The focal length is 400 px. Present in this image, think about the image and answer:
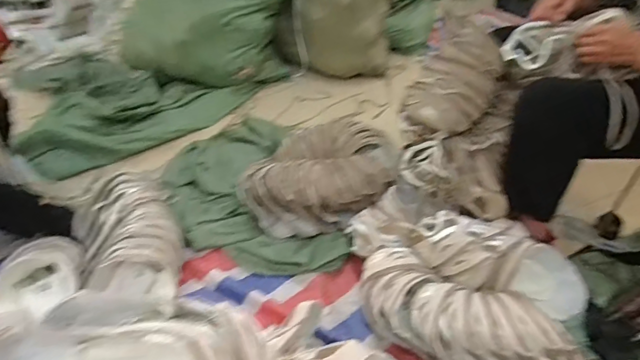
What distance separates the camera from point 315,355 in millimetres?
615

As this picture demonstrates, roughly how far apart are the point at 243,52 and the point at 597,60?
122.7cm

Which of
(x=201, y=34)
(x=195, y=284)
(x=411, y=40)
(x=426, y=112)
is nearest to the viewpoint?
(x=426, y=112)

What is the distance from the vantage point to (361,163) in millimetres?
1066

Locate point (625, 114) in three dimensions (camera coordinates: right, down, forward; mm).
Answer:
(618, -132, 810)

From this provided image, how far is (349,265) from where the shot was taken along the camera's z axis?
1.05 metres

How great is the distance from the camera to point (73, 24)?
7.899 feet

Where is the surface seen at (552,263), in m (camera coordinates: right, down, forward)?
(0.527, 0.190, 0.908)

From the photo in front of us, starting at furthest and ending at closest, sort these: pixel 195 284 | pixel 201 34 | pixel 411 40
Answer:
pixel 411 40, pixel 201 34, pixel 195 284

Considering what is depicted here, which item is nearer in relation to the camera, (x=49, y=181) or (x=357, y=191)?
(x=357, y=191)

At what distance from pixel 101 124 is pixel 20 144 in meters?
0.26

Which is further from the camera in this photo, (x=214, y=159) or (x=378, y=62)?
(x=378, y=62)

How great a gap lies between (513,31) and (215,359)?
0.96m

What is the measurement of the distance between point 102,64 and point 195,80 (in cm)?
54.5

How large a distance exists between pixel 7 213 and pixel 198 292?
0.56 meters

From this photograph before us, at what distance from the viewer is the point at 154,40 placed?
5.884 ft

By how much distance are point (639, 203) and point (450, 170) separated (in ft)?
3.02

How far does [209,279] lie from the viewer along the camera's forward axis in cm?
101.6

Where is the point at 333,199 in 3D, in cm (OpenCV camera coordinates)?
(3.4, 5.1, 103.8)

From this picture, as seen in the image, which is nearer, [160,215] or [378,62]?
[160,215]

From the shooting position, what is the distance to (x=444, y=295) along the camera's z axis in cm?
79.1

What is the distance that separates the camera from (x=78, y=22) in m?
2.41

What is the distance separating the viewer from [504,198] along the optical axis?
35.52 inches
